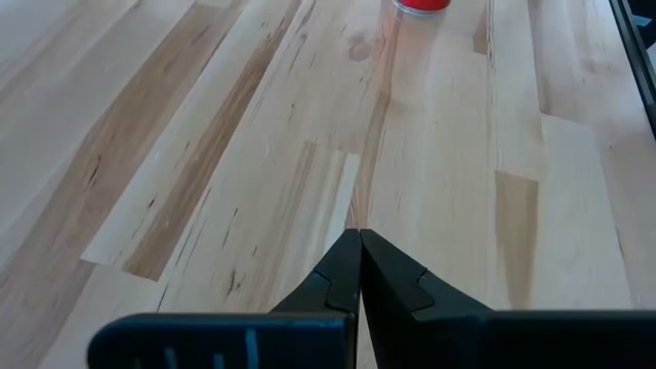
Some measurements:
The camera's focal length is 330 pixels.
So how far away from us is the point at column 72, row 309 in this picture? Spell it out. six inches
Estimate the camera's range to the point at column 150, row 140. Spell it out. eight inches
In the actual world, the point at column 623, row 60 is how far from the point at column 72, row 309? Spell it out. eighteen inches
Next: depth of the point at column 501, row 132 minus depth of the point at column 99, row 322. Spell it out. four inches
What depth would a depth sensor at the camera report for the point at column 639, row 182? Spell it out. nine inches
